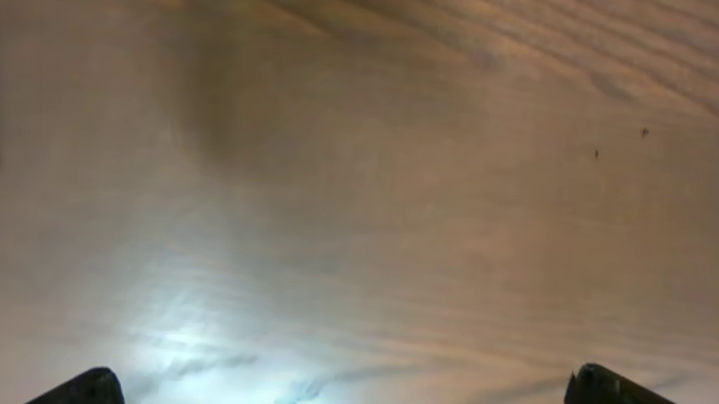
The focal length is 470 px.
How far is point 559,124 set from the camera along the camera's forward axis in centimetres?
30.2

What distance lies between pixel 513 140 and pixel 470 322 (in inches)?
4.59

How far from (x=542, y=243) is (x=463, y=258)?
0.184ft

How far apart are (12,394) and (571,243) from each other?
33.8cm

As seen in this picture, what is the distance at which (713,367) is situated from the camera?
1.130ft

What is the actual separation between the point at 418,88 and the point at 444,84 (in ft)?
0.05

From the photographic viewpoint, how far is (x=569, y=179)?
12.05 inches

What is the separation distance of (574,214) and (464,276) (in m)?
0.09

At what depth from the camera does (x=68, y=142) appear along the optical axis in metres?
0.23

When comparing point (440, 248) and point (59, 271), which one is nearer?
point (59, 271)

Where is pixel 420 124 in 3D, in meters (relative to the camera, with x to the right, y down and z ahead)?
(0.035, -0.045, 0.279)

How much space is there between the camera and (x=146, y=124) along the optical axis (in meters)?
0.24

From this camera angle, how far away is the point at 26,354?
0.23 m

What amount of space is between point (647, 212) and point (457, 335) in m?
0.16

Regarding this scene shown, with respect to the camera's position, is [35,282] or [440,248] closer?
[35,282]

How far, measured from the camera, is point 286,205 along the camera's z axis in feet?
0.86

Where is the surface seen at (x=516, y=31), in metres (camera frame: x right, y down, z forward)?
(0.095, -0.103, 0.291)

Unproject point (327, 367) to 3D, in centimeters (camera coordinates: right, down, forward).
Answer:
(-1.9, 9.8, 27.3)

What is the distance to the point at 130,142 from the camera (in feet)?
0.79

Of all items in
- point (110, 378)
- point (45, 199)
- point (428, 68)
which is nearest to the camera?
point (110, 378)

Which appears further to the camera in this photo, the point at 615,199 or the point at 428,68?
the point at 615,199

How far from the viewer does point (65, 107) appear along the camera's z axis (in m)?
0.23

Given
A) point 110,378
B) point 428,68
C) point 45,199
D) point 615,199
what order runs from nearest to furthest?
point 110,378 → point 45,199 → point 428,68 → point 615,199
